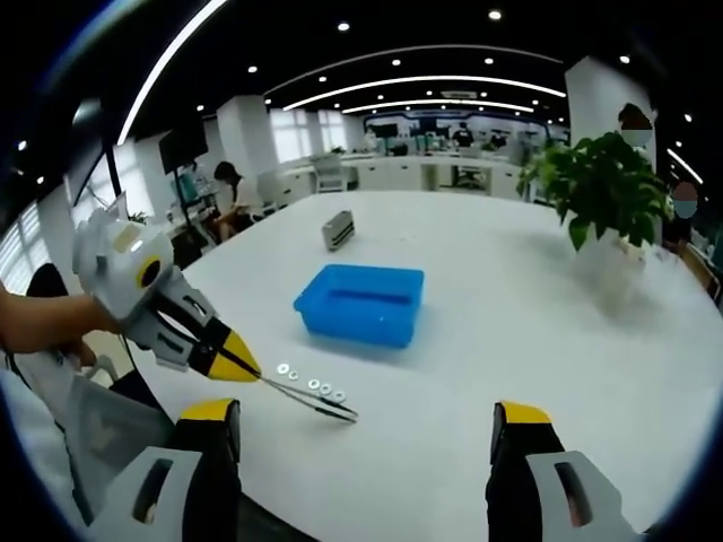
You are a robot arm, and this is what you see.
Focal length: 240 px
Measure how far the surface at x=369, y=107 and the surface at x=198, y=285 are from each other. roughly 254.1 in
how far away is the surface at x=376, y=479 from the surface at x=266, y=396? roughly 6.6 in
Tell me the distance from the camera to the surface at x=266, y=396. roughly 10.3 in
